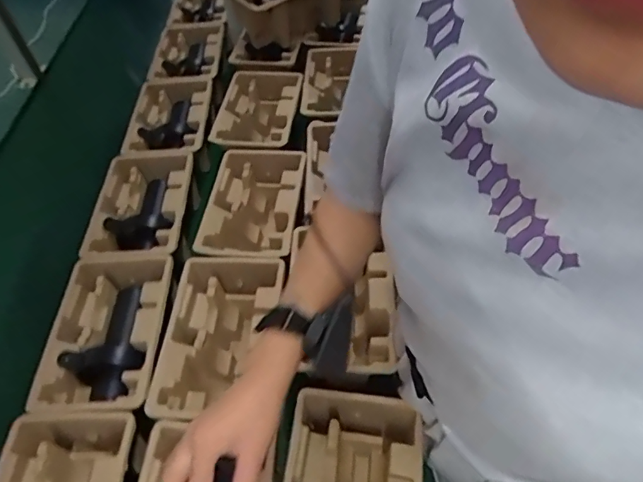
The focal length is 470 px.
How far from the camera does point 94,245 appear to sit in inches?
27.99

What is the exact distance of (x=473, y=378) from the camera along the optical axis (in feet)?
0.950

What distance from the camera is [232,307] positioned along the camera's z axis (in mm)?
677

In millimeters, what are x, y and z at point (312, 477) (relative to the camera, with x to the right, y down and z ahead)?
(-10, 260, 516)

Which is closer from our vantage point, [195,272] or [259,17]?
[195,272]

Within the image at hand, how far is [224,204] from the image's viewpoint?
2.522 ft

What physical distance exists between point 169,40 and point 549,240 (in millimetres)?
1029

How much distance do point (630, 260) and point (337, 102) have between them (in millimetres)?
843

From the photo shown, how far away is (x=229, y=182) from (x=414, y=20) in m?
0.547

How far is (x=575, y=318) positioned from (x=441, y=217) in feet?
0.298

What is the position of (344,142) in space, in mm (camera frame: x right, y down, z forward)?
(20, -87, 413)

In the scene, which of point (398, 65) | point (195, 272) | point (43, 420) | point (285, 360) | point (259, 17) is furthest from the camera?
point (259, 17)

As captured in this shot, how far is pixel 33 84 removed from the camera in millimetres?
1121

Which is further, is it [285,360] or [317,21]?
[317,21]

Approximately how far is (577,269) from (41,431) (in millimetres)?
592

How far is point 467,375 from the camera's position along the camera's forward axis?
0.297 m

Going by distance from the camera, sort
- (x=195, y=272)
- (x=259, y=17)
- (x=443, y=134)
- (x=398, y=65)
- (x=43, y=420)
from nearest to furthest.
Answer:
(x=443, y=134) → (x=398, y=65) → (x=43, y=420) → (x=195, y=272) → (x=259, y=17)

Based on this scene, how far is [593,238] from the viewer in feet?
0.633

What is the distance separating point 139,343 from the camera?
0.608 meters

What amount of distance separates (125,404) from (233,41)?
2.584 ft

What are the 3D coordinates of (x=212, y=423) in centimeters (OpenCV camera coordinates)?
(-9.5, 16.0, 41.1)

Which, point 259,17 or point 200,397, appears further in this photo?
point 259,17

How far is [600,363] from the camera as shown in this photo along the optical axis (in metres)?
0.209
